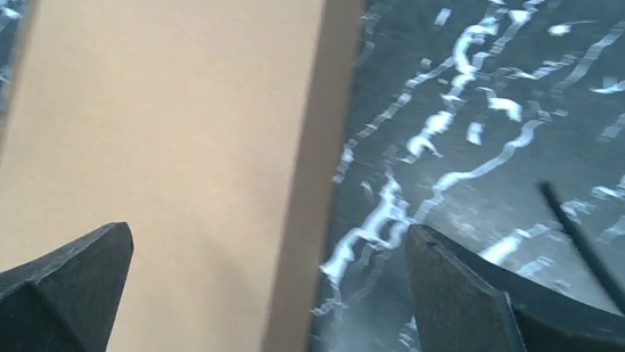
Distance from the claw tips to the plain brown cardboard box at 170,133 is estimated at 11.6 cm.
